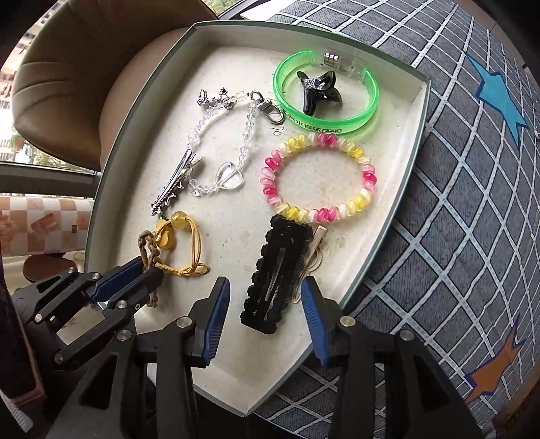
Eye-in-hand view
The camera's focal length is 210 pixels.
> Depth estimate for the silver star clip seen at [173, 184], please.
approx. 14.6cm
> Depth of the shallow white tray seen at [398, 188] from the viewer?
approx. 9.4cm
> Let me know the depth of the point at [397, 144].
approx. 11.6cm
> Next, the distance between the black snap hair clip seen at [279, 270] and the silver star clip seen at [173, 184].
approx. 10.1cm
> How far does the camera sit from the black snap hair clip seen at [279, 270]?
approx. 13.2cm
> Determine whether the point at [215, 314] is located at a distance greater than 10cm from the camera. (Y/N)
N
> Measure the point at [117, 158] to the shallow white tray seen at [398, 188], straight line.
approx. 21.4cm
> I need the actual distance from the point at [215, 314] to the point at [397, 144], not the on-screen one.
approx. 15.4cm
